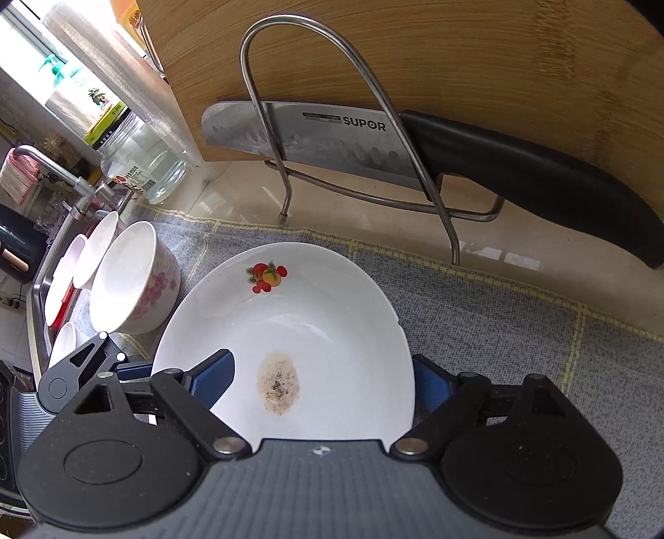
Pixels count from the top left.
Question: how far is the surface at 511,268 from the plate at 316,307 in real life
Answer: 117 mm.

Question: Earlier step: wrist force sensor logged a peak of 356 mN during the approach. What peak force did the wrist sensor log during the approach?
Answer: It logged a peak of 356 mN.

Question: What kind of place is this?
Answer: It's a kitchen counter next to a sink, with a grey cloth mat laid on it.

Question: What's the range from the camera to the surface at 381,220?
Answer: 201 mm.

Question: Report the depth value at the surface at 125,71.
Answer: 199 mm.

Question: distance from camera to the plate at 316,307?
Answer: 183 mm.

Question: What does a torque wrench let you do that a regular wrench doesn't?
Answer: It lets you tighten a fastener to a specific torque.

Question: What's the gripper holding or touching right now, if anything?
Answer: Looks like the stained white dish

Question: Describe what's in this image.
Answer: A gripper's jaws are at a white dish with a brown stain and a fruit design, with bowls by a sink on the left and a black-handled knife in a metal rack behind.

